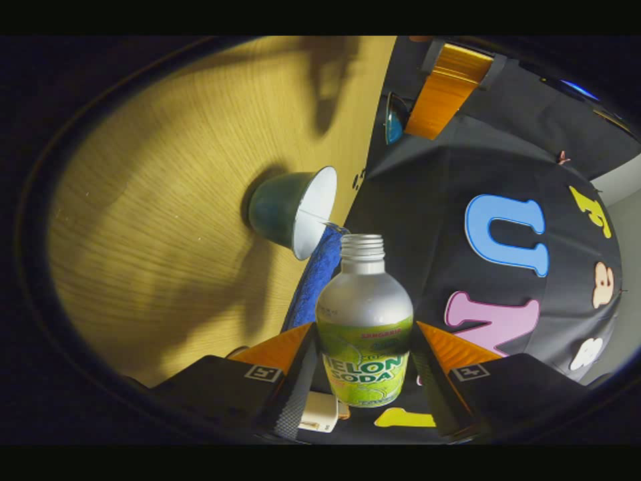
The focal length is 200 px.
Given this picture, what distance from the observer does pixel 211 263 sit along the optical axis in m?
0.137

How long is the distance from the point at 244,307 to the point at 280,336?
97 mm

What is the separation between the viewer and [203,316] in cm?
13.0

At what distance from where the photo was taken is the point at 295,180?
0.148 meters

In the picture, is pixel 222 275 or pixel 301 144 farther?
pixel 301 144

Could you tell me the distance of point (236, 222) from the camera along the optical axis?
15.5 cm

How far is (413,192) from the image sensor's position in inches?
23.47

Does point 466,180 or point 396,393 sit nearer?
point 396,393

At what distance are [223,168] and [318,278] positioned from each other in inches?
10.92

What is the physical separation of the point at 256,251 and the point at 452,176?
2.045 feet

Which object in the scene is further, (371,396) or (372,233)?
(372,233)

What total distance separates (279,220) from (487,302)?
525 millimetres

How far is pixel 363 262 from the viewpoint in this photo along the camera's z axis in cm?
11.7

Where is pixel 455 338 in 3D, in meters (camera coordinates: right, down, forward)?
(0.079, 0.067, 0.088)

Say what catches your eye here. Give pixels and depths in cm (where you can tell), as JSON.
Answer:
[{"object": "lid", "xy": [393, 120]}, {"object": "bottle", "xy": [364, 314], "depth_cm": 10.1}, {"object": "towel", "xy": [316, 280], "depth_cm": 34.8}, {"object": "teacup", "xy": [293, 210]}]

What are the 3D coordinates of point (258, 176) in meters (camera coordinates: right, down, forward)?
(-0.056, -0.062, 0.159)

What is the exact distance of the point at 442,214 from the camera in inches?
20.26

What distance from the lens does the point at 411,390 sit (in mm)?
316
